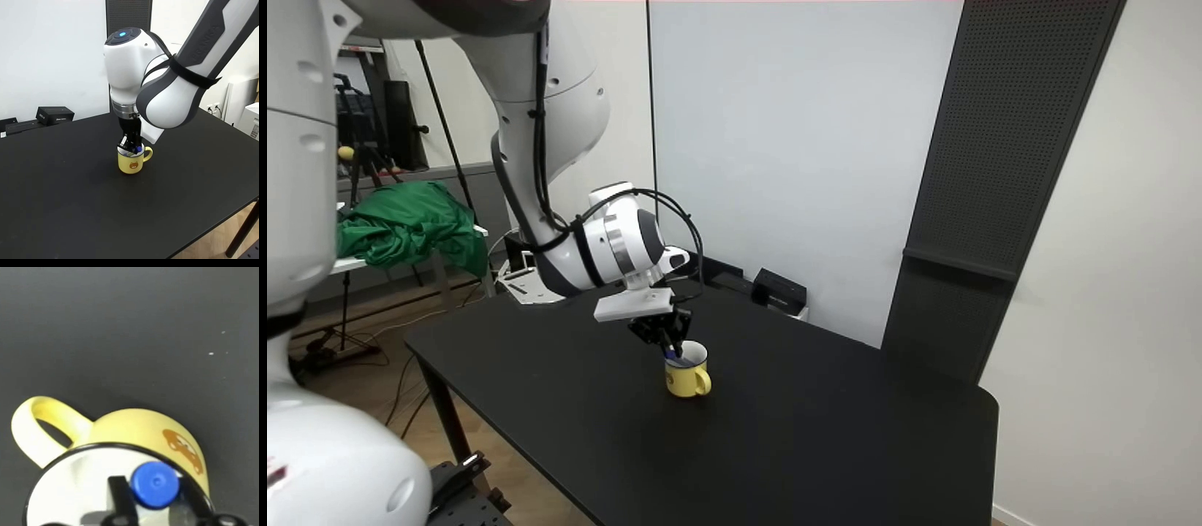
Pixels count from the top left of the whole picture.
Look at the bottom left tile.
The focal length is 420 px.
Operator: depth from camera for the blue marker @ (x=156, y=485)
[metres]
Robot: 0.161 m.
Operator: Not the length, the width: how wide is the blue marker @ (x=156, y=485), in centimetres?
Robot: About 1.9 cm, judging by the image.
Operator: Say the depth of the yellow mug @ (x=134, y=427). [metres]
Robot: Roughly 0.219 m.
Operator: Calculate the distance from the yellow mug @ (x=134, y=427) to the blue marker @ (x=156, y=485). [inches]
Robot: approx 2.5 in
